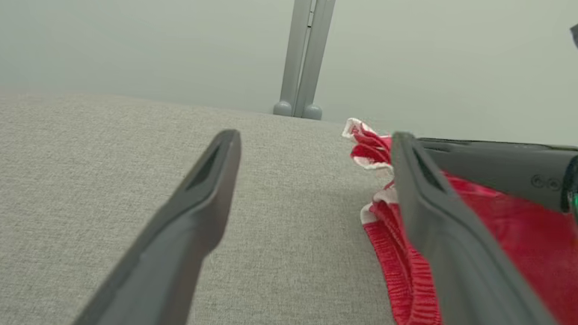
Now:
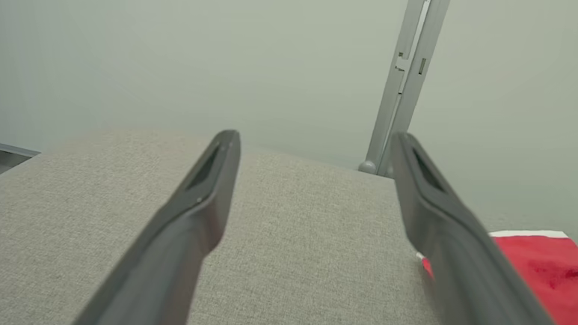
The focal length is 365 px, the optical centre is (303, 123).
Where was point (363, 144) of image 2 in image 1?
[276, 82]
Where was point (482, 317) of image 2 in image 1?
on the gripper
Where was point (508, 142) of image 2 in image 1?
[423, 69]
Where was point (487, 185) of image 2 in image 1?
[406, 114]
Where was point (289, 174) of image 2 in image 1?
[171, 126]
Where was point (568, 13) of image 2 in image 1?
out of view
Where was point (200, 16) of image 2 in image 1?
out of view
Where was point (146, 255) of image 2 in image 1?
on the gripper
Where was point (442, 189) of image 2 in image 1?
on the gripper
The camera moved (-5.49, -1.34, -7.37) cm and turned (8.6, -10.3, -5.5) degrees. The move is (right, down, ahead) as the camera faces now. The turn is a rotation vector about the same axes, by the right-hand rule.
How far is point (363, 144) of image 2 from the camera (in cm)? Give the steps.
Same point in image 1: (276, 82)
Lens distortion: small
With the camera's turn undone = (276, 82) rotated by (-8.6, 10.3, 5.5) degrees = (343, 138)
Disparity in x = 343 - 363 = -20 px
Pixels from centre = 343 - 303 = 40 px
Depth = (focal length * move right - pixels from centre * move ahead) / disparity = (365 * (-5.49) - 40 * (-7.37)) / (-20) = (-2003.85 - (-294.8)) / (-20) = -1709.05 / (-20) = 85.5 cm
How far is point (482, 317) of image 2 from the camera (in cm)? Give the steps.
Same point in image 1: it moves with the camera, so can't triangulate
Depth by eye: about 6.3 cm
